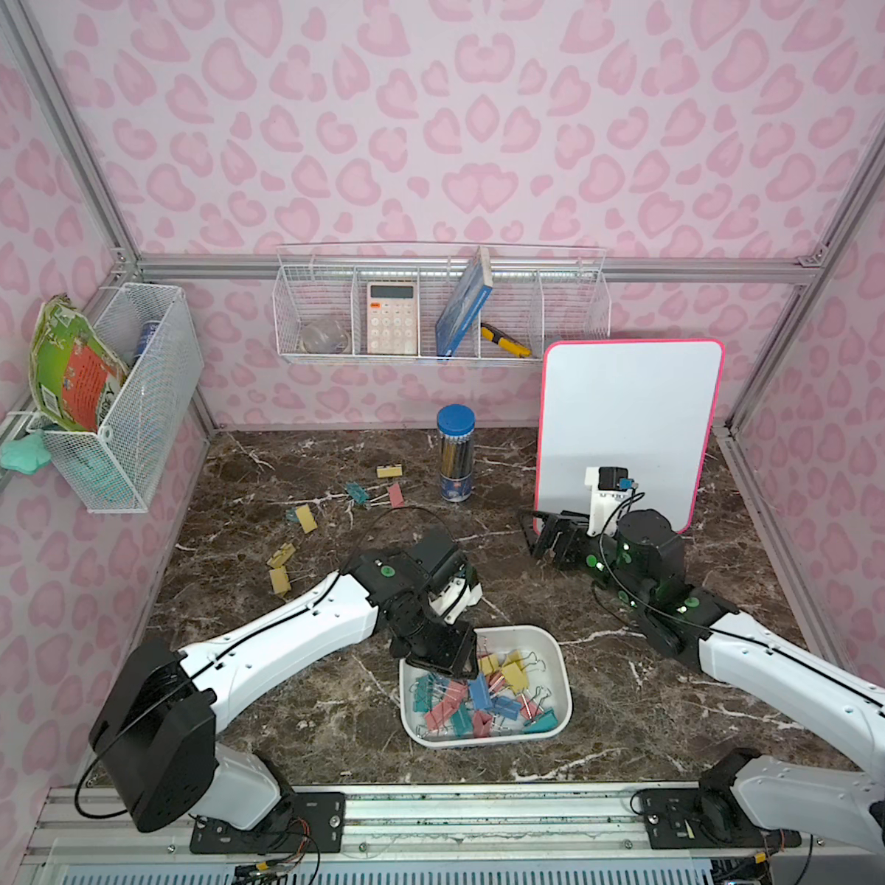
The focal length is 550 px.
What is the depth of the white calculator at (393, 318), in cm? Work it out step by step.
Real size ≈ 13.0 cm
Edges: (393, 279), (393, 356)
Apparent size = 356 − 279 = 77 px
Depth = focal length × real size ÷ apparent size = 550 × 13.0 ÷ 77 = 92.9 cm
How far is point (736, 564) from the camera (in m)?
1.006
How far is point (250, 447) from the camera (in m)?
1.208
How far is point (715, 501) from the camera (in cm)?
110.0
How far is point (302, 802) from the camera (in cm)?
76.0
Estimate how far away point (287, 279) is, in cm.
95.9
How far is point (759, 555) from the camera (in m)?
1.017
